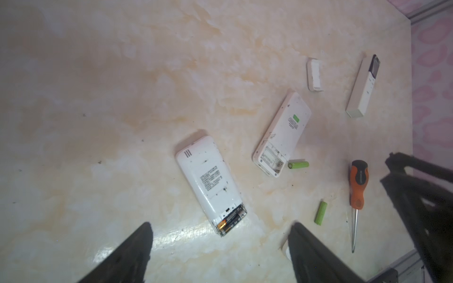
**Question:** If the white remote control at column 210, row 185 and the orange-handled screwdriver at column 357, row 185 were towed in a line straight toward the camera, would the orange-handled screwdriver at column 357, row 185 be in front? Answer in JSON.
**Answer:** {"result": "no"}

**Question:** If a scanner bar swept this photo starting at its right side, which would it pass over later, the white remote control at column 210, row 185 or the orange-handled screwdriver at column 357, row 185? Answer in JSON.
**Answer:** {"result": "the white remote control"}

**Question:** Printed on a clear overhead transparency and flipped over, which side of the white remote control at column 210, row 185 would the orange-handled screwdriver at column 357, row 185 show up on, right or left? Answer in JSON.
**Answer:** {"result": "left"}

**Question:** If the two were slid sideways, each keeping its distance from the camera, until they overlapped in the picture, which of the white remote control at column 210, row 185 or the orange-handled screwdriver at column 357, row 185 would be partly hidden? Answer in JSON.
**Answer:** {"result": "the orange-handled screwdriver"}

